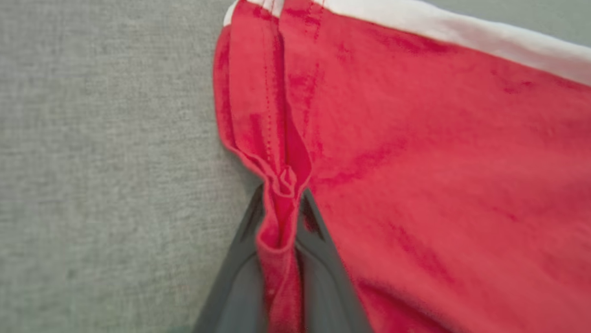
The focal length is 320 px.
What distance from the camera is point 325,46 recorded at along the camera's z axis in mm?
150

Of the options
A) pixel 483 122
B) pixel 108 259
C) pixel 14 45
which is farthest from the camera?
pixel 483 122

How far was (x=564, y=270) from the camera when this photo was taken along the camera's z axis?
0.394ft

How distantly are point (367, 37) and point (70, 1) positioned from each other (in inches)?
5.30

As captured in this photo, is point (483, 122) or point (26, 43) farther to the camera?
point (483, 122)

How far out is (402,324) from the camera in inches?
3.67

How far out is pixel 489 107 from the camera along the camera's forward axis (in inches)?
6.28

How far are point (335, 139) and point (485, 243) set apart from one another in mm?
65

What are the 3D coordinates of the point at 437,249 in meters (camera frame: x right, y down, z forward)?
(0.047, 0.027, 0.107)

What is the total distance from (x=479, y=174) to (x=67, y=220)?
0.15 meters

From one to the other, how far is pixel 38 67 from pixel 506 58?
0.22 metres

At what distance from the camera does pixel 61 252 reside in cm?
7.7

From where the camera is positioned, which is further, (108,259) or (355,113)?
(355,113)

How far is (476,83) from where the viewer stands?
0.545 ft

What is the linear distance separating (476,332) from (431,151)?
0.224 ft

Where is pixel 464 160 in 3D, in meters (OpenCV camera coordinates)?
(0.070, -0.002, 0.136)

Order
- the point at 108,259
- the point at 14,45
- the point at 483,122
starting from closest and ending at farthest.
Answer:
1. the point at 108,259
2. the point at 14,45
3. the point at 483,122

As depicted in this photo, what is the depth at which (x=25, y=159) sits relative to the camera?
0.09m

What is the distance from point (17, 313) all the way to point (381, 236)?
101 millimetres

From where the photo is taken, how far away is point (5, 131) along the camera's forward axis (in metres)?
0.09

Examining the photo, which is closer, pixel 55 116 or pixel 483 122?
pixel 55 116

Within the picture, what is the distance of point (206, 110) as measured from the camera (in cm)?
11.4

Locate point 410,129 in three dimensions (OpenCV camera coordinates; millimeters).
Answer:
(48, -15, 138)
